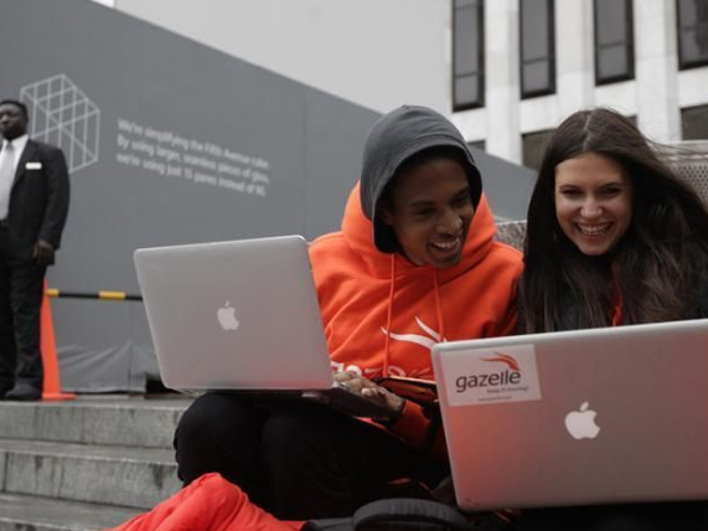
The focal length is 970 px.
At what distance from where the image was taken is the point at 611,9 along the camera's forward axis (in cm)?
1859

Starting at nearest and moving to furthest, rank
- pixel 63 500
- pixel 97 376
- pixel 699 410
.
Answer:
pixel 699 410
pixel 63 500
pixel 97 376

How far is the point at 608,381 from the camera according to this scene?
4.66 ft

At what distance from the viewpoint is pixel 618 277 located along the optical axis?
2018 mm

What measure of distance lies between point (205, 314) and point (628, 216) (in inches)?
35.9

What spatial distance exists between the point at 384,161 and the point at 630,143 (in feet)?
1.73

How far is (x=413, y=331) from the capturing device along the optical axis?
219 centimetres

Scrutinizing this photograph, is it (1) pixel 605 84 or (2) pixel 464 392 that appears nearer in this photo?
(2) pixel 464 392

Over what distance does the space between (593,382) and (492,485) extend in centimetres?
25

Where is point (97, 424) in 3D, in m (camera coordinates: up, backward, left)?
(-0.72, -4.47, 1.16)

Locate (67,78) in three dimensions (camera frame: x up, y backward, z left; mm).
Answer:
(1323, -6942, 2028)

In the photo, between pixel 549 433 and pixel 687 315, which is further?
pixel 687 315

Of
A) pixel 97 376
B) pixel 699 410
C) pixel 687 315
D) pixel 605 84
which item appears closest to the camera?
pixel 699 410

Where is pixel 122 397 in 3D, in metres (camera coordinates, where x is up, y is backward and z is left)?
(-0.86, -6.42, 1.51)

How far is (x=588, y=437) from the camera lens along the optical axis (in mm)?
1448

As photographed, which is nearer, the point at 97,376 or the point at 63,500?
the point at 63,500

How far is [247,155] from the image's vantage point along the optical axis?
852 centimetres

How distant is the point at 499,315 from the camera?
2.18 metres

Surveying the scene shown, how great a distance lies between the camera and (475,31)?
20486 mm

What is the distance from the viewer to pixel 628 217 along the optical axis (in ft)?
6.73

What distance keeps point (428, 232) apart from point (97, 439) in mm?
2797

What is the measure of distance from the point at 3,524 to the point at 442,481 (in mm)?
2055

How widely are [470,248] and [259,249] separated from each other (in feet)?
1.85
